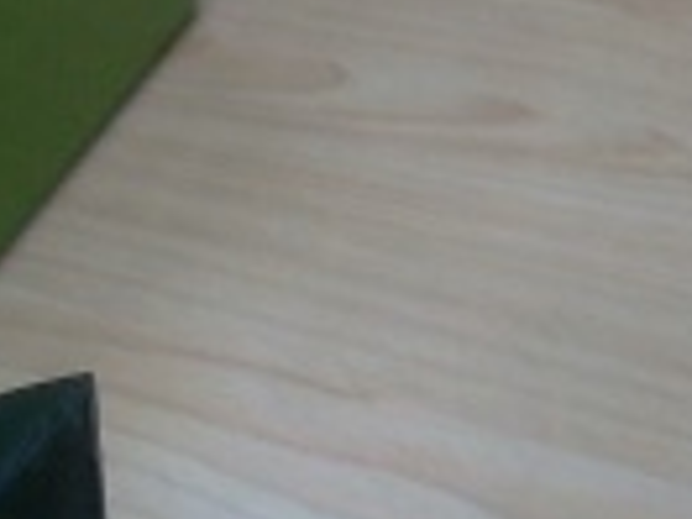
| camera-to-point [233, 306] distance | 0.251 m. |
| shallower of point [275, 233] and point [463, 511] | Point [463, 511]. |
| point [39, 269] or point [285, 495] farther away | Point [39, 269]. |
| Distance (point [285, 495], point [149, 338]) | 0.052 m. |
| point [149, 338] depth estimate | 0.246 m. |
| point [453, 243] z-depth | 0.258 m. |
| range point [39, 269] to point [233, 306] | 0.047 m. |
